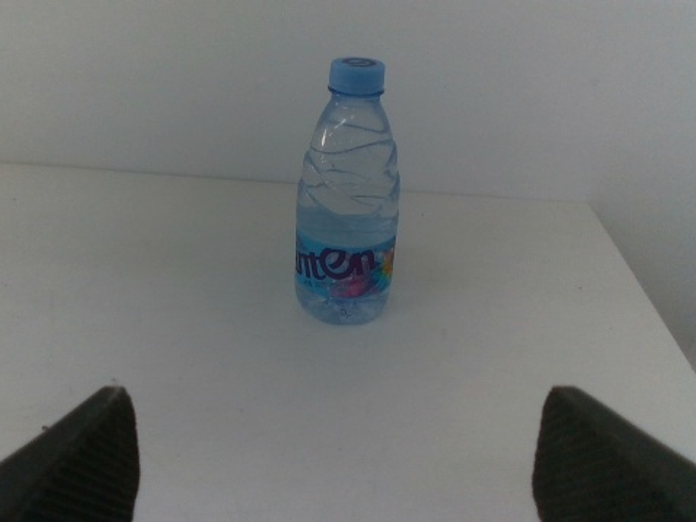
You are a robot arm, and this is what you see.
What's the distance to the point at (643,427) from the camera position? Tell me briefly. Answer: The point at (643,427) appears at a camera distance of 380 millimeters.
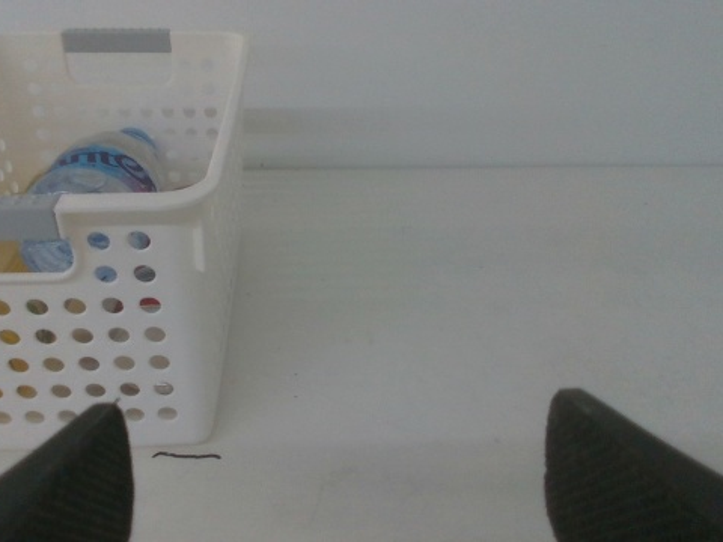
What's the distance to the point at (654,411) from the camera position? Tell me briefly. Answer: The point at (654,411) appears at a camera distance of 368 millimeters.
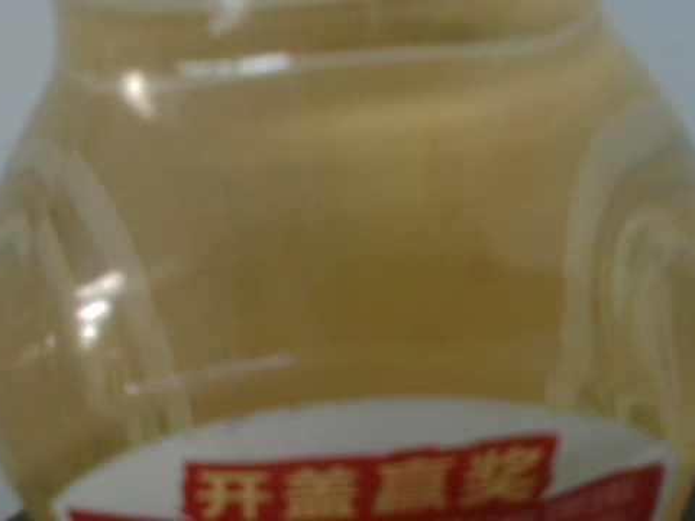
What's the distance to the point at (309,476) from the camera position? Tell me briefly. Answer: The point at (309,476) appears at a camera distance of 122 millimeters.
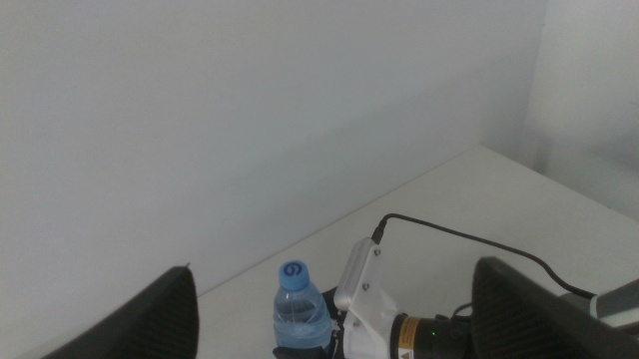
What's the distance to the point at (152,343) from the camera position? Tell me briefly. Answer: The point at (152,343) appears at a camera distance of 91 millimeters.
